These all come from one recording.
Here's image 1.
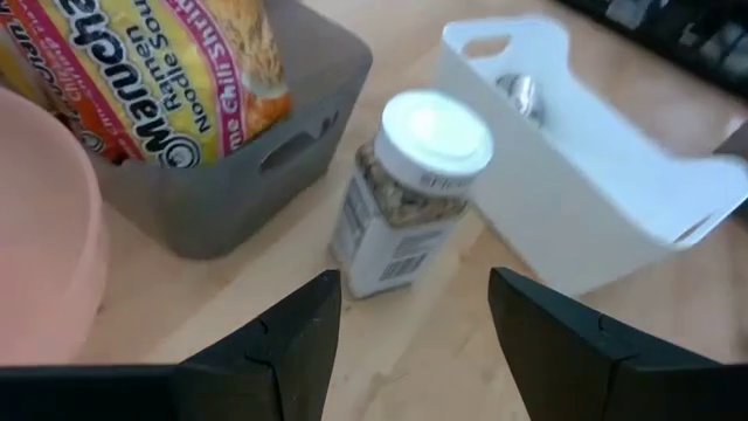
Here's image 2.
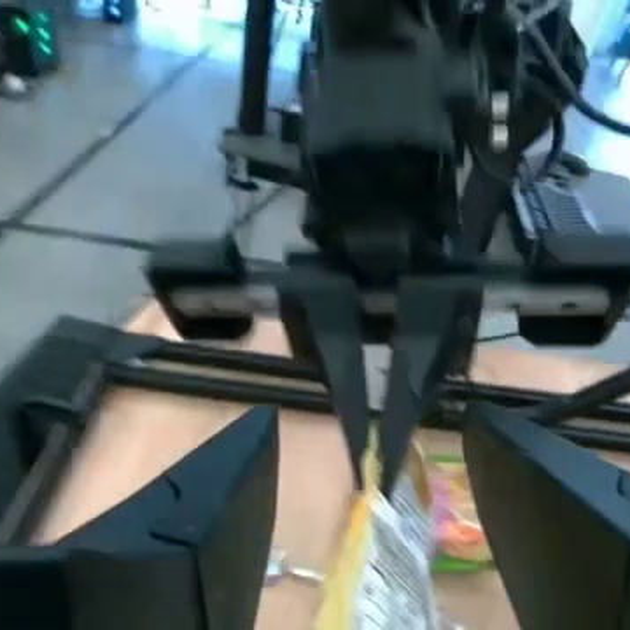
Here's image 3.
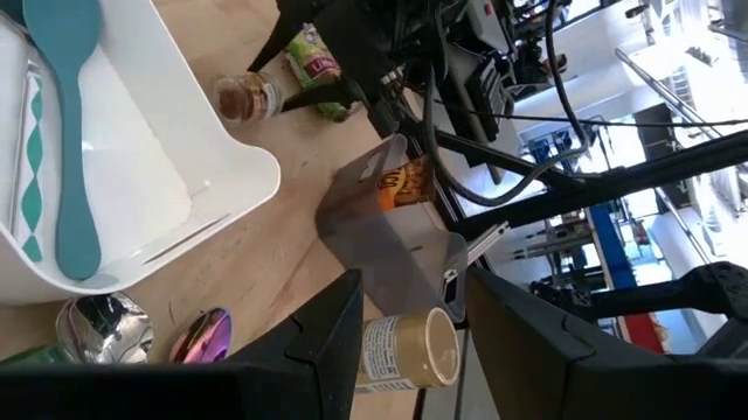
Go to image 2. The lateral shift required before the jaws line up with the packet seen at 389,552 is eleven millimetres to the right.
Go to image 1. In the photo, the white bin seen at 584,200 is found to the right of the gripper.
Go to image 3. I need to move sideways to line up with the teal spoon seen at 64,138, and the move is one hundred eighty millimetres to the left.
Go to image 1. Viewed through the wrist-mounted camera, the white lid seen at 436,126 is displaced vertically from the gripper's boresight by thirty-seven millimetres up.
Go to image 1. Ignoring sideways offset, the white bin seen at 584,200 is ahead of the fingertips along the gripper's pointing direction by ninety-nine millimetres.
